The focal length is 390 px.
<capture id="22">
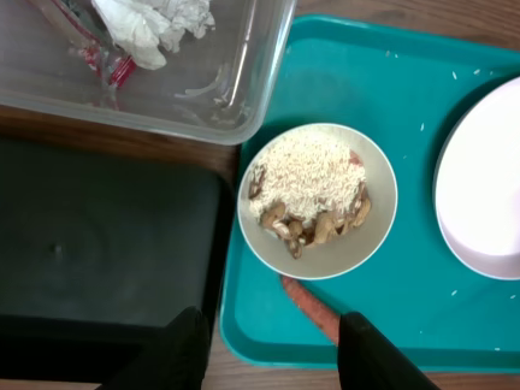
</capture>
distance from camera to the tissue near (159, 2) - 247 mm
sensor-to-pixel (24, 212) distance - 308 mm
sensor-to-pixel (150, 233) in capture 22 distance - 323 mm
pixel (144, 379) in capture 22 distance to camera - 61 mm
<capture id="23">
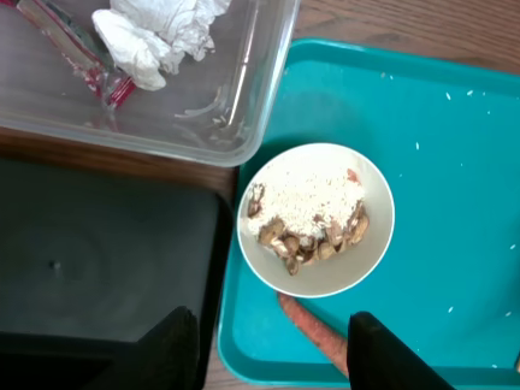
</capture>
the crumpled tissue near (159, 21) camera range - 253 mm
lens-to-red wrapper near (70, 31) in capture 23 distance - 230 mm
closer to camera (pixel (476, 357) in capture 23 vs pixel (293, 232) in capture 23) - pixel (293, 232) in capture 23
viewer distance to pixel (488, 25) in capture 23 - 317 mm
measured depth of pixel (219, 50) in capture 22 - 290 mm
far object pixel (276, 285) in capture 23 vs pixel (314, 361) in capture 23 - pixel (314, 361) in capture 23
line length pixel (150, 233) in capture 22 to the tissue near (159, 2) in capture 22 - 174 mm
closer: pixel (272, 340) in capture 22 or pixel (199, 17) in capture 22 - pixel (199, 17) in capture 22
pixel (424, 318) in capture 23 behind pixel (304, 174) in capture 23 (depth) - 65 mm
